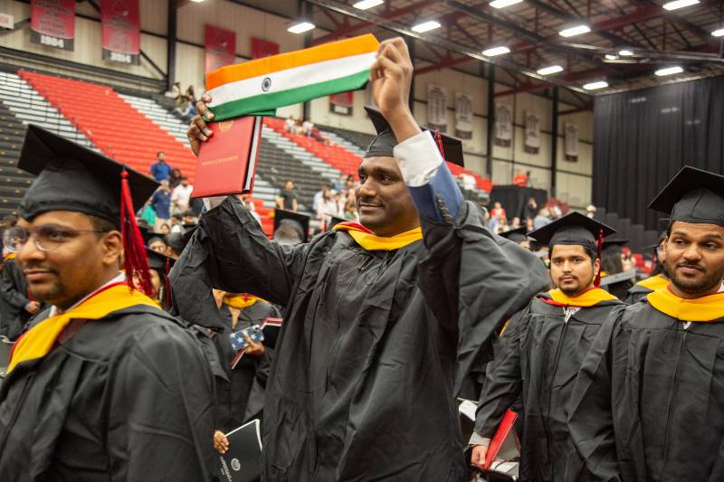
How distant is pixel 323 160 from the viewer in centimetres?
2164

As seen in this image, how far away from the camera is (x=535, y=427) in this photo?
12.5 ft

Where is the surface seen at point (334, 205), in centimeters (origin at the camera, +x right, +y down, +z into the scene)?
(-61, -78, 1511)

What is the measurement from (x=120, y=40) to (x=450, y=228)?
20.2 m

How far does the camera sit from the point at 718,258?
2.90 meters

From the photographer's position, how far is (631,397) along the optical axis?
2930 millimetres

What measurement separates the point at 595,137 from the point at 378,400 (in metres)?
27.0

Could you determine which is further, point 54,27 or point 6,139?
point 54,27

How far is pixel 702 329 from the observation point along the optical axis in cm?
285

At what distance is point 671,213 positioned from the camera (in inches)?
127

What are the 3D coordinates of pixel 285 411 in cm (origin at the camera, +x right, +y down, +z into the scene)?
(-27, 60, 241)

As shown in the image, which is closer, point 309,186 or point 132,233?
point 132,233

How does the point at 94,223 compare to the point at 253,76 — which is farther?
the point at 253,76

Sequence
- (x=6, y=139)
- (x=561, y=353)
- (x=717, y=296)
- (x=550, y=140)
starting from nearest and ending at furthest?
(x=717, y=296)
(x=561, y=353)
(x=6, y=139)
(x=550, y=140)

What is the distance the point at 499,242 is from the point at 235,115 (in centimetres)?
102

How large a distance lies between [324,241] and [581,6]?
73.2ft

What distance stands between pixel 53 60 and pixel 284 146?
22.7 feet

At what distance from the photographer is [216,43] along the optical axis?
2192 centimetres

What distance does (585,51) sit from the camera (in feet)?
76.5

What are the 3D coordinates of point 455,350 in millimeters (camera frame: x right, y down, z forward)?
(300, 350, 2195)

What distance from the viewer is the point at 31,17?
18.2 m

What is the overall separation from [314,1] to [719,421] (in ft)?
58.0

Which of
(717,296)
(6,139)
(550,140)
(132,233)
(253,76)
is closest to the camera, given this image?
(132,233)
